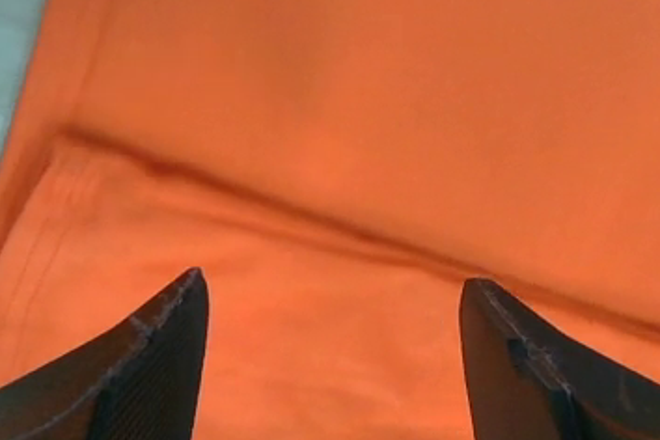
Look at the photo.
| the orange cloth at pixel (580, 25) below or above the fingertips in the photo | Above |
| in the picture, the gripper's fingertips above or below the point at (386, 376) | Above |
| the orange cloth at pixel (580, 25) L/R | Right |
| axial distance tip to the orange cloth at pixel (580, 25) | 13.7cm |
